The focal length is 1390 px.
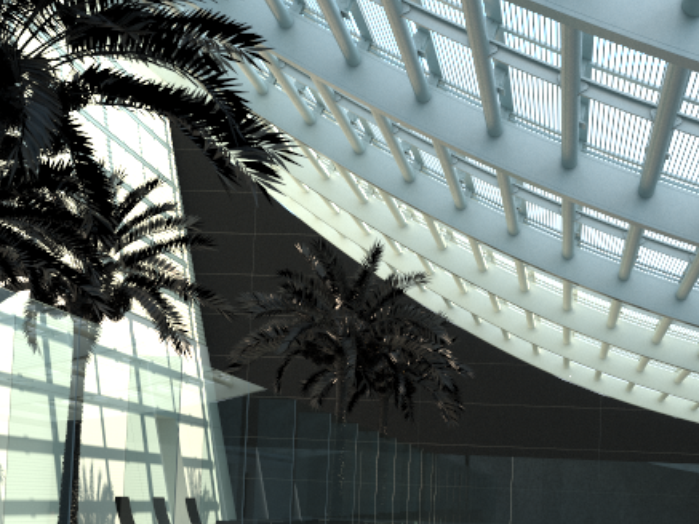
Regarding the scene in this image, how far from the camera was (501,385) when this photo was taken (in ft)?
134

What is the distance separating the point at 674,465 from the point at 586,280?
17835 mm

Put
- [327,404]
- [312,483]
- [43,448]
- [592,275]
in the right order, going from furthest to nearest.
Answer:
1. [327,404]
2. [592,275]
3. [312,483]
4. [43,448]

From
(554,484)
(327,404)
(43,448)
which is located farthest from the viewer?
(327,404)

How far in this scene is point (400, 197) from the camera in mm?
22946

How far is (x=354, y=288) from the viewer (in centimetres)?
2949

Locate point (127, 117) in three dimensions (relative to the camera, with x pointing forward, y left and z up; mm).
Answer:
(38880, 6013, 3856)

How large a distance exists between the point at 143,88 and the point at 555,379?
3045 centimetres

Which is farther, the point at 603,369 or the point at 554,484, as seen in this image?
the point at 554,484

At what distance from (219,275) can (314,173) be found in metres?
13.7

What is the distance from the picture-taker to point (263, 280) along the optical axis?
42.5m

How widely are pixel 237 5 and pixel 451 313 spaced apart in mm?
24331

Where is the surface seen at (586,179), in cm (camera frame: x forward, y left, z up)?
(1638, -277, 95)

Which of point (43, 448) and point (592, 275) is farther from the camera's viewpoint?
point (592, 275)

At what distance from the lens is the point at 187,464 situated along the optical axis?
13640mm

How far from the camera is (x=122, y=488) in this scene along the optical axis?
11.6 m

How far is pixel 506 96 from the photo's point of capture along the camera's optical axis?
53.4ft

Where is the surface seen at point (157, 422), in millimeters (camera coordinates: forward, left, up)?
(12634, 1736, -1463)

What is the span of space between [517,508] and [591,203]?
78.3 feet

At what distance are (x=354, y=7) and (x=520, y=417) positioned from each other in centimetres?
2608

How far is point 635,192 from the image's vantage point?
1627 cm

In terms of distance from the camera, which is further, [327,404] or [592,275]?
[327,404]

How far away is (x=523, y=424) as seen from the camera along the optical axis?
4056 cm
